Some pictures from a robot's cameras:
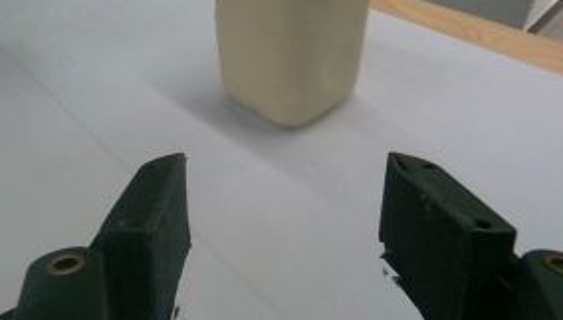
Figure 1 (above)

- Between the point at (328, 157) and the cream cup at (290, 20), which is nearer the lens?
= cream cup at (290, 20)
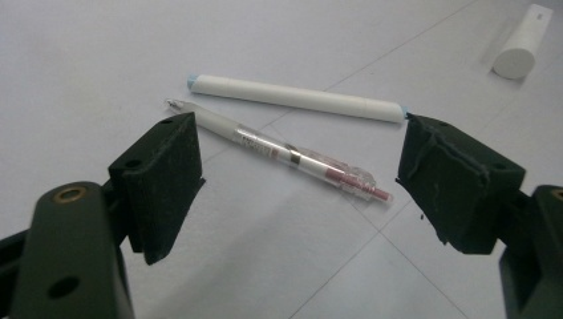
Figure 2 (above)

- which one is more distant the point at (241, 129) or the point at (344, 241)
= point at (241, 129)
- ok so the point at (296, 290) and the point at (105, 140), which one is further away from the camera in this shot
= point at (105, 140)
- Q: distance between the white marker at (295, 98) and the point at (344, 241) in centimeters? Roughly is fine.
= 10
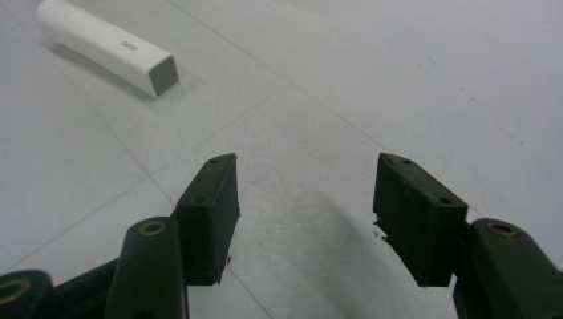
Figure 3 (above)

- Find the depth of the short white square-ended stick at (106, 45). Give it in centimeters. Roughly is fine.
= 15
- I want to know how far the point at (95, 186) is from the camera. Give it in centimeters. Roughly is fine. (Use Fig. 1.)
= 26
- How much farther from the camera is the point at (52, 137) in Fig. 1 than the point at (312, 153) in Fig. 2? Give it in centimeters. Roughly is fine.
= 12
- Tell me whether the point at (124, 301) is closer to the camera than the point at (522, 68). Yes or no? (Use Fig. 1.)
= Yes
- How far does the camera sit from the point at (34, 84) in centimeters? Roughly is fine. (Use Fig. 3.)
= 16
